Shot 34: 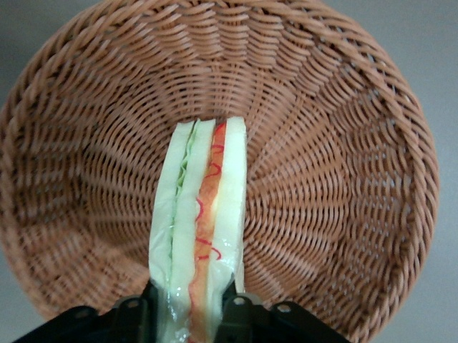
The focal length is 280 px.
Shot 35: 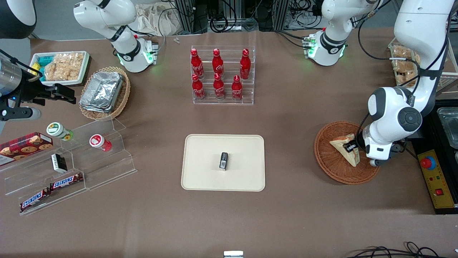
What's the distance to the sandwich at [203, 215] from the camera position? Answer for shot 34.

It's 14.0 cm away.

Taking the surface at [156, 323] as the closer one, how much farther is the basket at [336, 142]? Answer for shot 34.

That's about 8.7 cm.

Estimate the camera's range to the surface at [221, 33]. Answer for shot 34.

Estimated at 17.4 cm.

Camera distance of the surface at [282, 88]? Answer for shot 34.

20.1 cm or so.

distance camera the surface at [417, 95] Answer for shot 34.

Depth: 21.6 cm.

